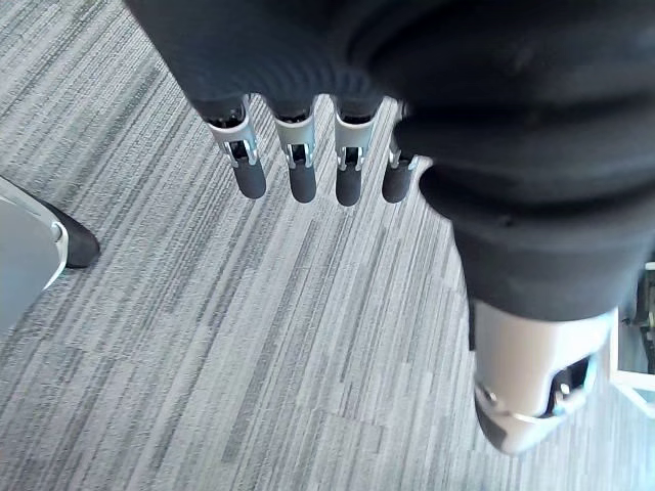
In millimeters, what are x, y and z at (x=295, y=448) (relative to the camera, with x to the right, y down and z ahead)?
(-87, 405, 650)

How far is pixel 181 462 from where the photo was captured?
20.48 inches

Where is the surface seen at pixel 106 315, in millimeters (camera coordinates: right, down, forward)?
(-351, 93, 474)

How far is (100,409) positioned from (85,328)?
0.403ft

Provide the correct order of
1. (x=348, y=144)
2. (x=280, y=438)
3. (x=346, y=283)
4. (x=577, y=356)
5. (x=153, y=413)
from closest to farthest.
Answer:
1. (x=577, y=356)
2. (x=348, y=144)
3. (x=153, y=413)
4. (x=280, y=438)
5. (x=346, y=283)

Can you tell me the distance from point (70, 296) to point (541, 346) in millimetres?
580

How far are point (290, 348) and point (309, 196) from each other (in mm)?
521

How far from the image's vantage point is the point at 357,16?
5.0 centimetres

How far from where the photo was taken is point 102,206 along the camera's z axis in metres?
0.48

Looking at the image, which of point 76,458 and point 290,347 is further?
point 290,347

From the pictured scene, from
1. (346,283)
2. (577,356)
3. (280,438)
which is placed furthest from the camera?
(346,283)

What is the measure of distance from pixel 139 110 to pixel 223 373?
47.7 centimetres

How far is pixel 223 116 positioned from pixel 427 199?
88 millimetres

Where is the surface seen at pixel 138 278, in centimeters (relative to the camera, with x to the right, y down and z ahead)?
(-32.1, 3.9, 50.3)

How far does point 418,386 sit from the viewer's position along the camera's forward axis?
3.003 feet

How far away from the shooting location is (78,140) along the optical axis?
464 millimetres

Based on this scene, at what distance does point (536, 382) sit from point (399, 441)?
0.93 m

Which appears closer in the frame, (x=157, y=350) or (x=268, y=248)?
(x=157, y=350)

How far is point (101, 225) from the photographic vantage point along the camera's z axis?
478 millimetres

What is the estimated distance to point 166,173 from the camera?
53.7 centimetres

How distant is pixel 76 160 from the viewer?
46.2 cm

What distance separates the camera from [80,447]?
44.2cm

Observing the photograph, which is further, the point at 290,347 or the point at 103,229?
the point at 290,347
